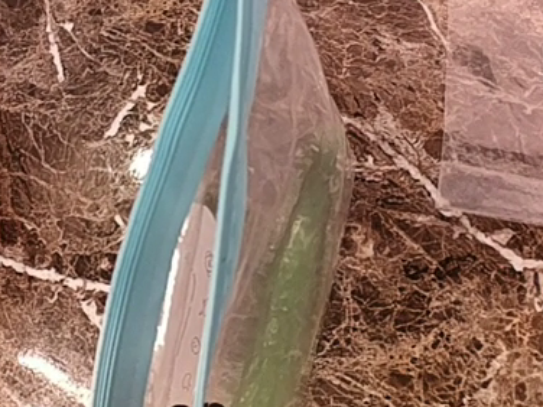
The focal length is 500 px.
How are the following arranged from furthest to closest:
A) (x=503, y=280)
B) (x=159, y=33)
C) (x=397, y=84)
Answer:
(x=159, y=33)
(x=397, y=84)
(x=503, y=280)

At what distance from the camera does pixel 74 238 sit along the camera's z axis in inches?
10.75

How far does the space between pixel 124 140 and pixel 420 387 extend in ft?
0.705

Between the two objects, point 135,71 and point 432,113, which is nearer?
point 432,113

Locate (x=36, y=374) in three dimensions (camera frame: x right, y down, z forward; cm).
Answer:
(-13.7, 10.5, 26.2)

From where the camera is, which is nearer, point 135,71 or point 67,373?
point 67,373

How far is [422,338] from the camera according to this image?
244 mm

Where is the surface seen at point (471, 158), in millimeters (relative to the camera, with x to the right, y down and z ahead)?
(109, -23, 255)

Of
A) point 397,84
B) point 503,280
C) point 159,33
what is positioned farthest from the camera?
point 159,33

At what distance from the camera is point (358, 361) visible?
0.805 ft

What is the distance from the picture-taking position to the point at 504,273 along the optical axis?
244mm

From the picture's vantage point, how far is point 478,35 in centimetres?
26.5

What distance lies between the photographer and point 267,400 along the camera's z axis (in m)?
0.235

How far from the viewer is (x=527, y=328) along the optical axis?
0.237m

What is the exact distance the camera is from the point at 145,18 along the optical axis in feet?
0.956

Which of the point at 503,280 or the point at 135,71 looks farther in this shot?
the point at 135,71

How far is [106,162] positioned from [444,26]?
216 millimetres

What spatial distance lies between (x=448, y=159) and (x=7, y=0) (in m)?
0.322

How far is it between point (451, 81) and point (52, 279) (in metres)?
0.257

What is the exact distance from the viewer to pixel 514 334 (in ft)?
0.781

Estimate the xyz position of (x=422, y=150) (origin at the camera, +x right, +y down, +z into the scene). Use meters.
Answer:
(0.082, -0.027, 0.259)

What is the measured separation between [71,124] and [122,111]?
0.114ft

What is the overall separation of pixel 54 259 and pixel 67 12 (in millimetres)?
168
